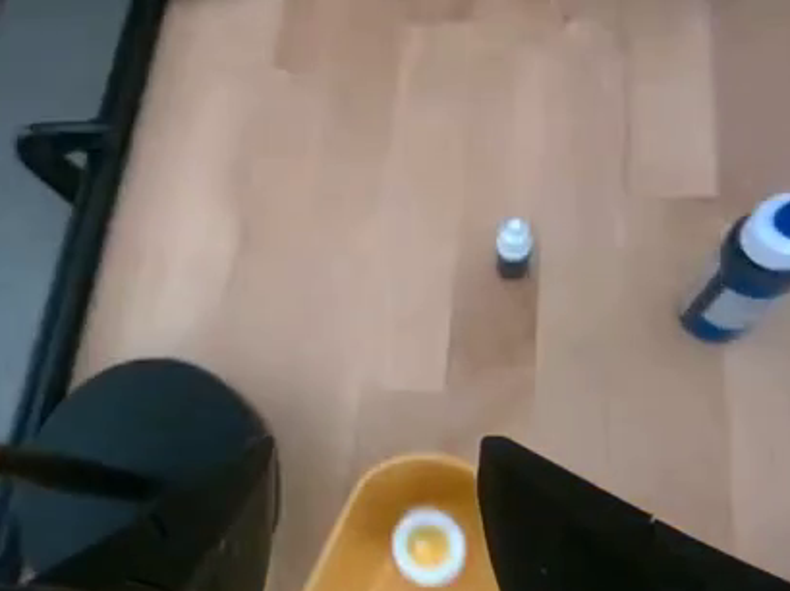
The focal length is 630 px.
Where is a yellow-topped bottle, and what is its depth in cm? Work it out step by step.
Location: (427, 547)
Opposite edges: (428, 506), (428, 586)
Size in the image = 586 − 506 = 80 px
Physical size ≈ 2.9 cm
Depth = focal length × physical size / size in the image = 630 × 2.9 / 80 = 22.8 cm
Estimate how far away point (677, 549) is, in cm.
6.6
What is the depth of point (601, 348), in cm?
33.4
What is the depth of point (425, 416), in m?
0.345
